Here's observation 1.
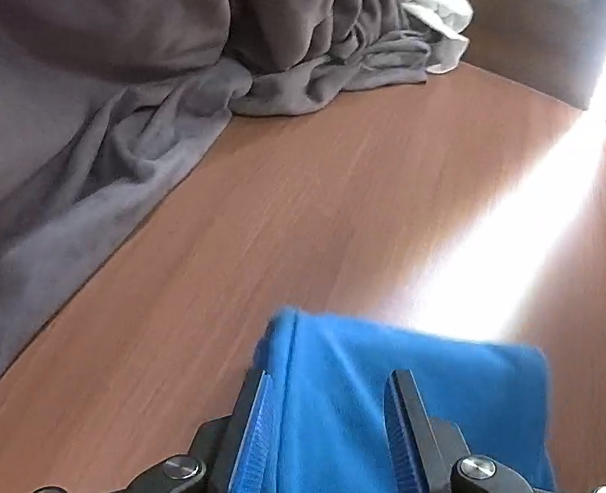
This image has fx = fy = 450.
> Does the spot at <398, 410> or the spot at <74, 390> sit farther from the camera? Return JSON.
{"answer": "spot at <74, 390>"}
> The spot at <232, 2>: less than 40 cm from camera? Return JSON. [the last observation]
{"answer": true}
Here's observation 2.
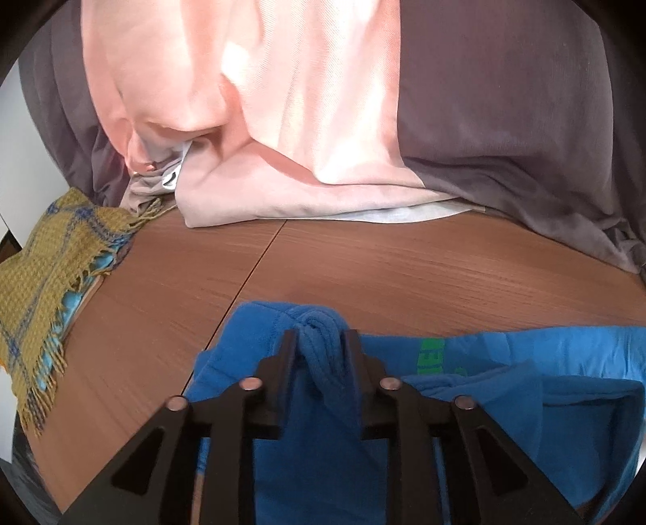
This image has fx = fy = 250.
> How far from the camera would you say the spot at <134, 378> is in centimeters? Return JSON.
{"answer_cm": 18.3}
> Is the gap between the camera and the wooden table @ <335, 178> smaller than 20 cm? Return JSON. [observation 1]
{"answer": false}
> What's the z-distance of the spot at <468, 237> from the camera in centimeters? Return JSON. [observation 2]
{"answer_cm": 23.8}
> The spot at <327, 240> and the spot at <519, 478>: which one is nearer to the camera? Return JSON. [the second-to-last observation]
{"answer": "spot at <519, 478>"}
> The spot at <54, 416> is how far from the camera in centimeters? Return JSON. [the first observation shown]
{"answer_cm": 20.2}
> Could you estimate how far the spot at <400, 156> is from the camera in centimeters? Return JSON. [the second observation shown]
{"answer_cm": 26.2}
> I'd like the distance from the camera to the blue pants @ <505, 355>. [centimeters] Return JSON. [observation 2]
{"answer_cm": 13.6}
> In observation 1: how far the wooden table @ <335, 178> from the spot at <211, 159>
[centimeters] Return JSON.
{"answer_cm": 9.7}
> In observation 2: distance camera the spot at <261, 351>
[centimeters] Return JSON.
{"answer_cm": 13.4}
